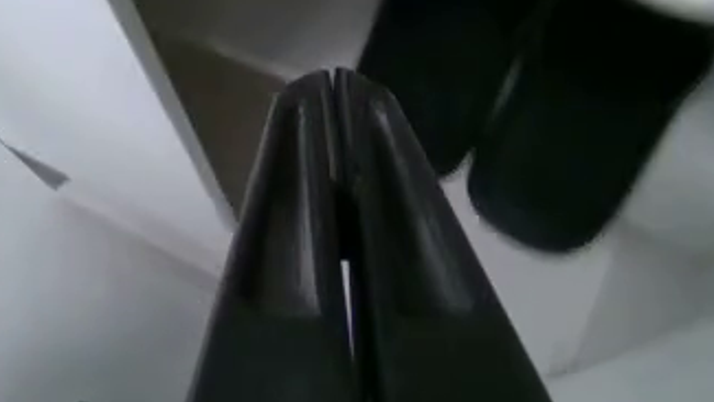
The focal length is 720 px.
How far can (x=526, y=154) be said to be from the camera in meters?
0.396

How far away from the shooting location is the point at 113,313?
794mm

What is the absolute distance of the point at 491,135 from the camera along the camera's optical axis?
407mm

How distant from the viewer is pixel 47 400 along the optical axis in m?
0.776

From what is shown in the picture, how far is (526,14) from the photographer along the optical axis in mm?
414

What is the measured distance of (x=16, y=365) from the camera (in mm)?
788

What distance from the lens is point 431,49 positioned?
16.33 inches

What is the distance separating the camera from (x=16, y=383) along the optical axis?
0.783 m

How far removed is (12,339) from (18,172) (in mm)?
200

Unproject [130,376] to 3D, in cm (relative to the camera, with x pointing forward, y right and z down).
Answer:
(77.7, -24.8, 19.0)

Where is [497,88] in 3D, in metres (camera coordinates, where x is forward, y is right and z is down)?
(0.413, 0.078, -0.065)
